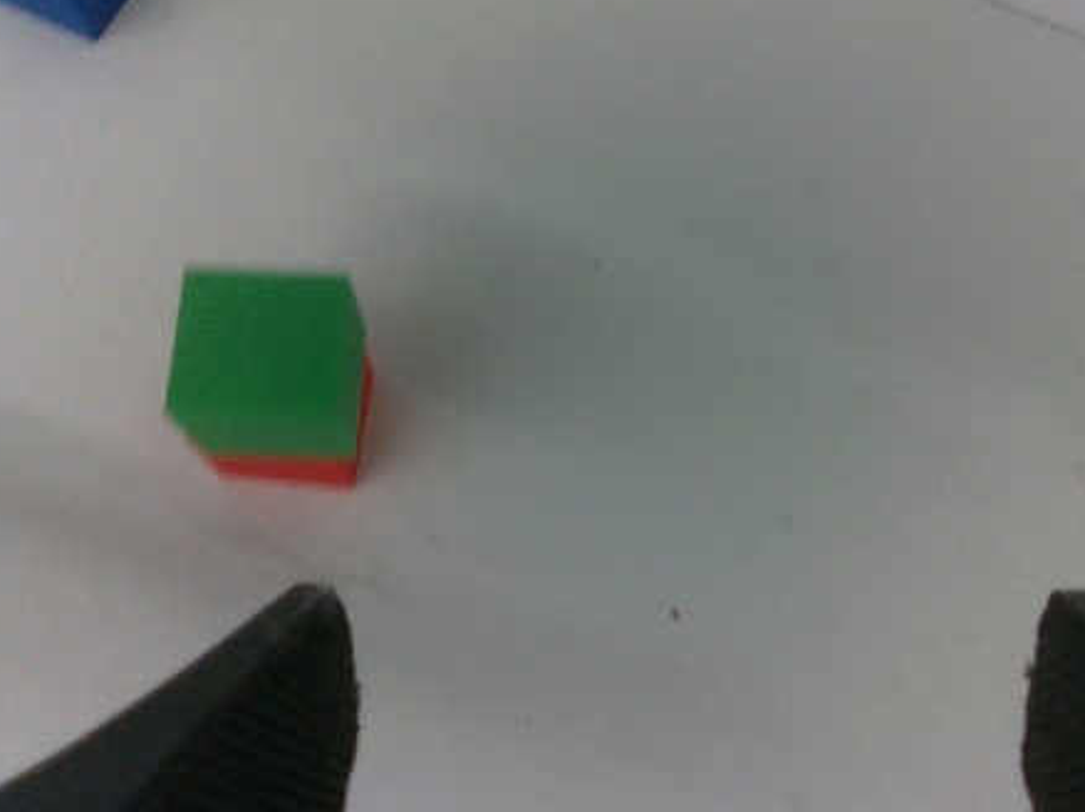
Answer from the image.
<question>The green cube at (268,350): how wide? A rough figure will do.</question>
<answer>6 cm</answer>
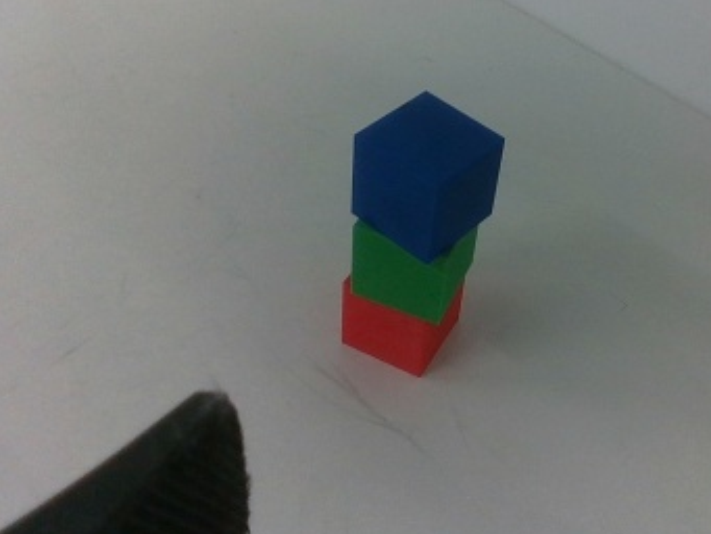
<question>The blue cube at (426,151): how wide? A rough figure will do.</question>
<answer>8 cm</answer>
